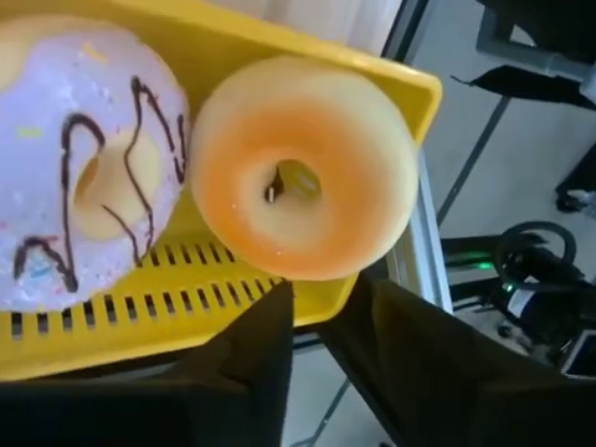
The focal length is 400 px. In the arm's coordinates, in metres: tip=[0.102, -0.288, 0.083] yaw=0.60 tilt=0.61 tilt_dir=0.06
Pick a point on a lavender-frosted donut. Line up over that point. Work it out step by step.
Lavender-frosted donut: at (39, 193)
Spot straight below the gripper: (265, 216)
Error right in the image: about -0.060 m
Error up in the image: about 0.030 m
Image right, in the arm's axes = (cos(yaw), sin(yaw)) = (cos(0.60), sin(0.60)) = (0.825, 0.565)
Image up, in the arm's axes = (-sin(yaw), cos(yaw)) = (-0.565, 0.825)
Move = error right * image right + error up * image up = -0.060 * (0.825, 0.565) + 0.030 * (-0.565, 0.825) = (-0.066, -0.009) m
Goal = tip + move = (0.102, -0.288) + (-0.066, -0.009) = (0.036, -0.297) m
Distance to move = sqrt((-0.066)^2 + (-0.009)^2) = 0.067 m
Lined up to begin with (within 0.02 m)? 0.067 >= 0.02, so no
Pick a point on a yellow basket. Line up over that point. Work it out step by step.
Yellow basket: at (400, 92)
Spot straight below the gripper: (265, 216)
Error right in the image: about 0.054 m
Error up in the image: about 0.035 m
Image right, in the arm's axes = (cos(yaw), sin(yaw)) = (cos(0.60), sin(0.60)) = (0.825, 0.565)
Image up, in the arm's axes = (-sin(yaw), cos(yaw)) = (-0.565, 0.825)
Move = error right * image right + error up * image up = 0.054 * (0.825, 0.565) + 0.035 * (-0.565, 0.825) = (0.025, 0.059) m
Goal = tip + move = (0.102, -0.288) + (0.025, 0.059) = (0.127, -0.229) m
Distance to move = sqrt(0.025^2 + 0.059^2) = 0.064 m
Lined up to begin with (within 0.02 m)? 0.064 >= 0.02, so no
